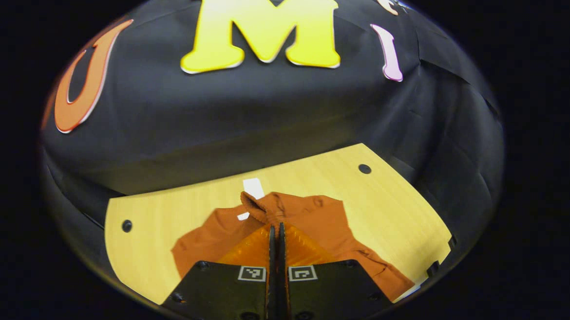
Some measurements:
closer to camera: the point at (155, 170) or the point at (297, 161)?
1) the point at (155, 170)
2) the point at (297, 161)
1
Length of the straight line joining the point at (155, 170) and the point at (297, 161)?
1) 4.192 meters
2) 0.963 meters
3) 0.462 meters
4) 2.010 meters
3
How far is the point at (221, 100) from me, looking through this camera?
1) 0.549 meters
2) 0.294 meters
2
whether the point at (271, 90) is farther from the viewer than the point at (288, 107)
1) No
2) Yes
1
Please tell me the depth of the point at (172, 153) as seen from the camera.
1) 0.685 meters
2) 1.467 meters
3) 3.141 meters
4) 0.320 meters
4
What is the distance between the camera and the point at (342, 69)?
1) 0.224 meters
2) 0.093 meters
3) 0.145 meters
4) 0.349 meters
4
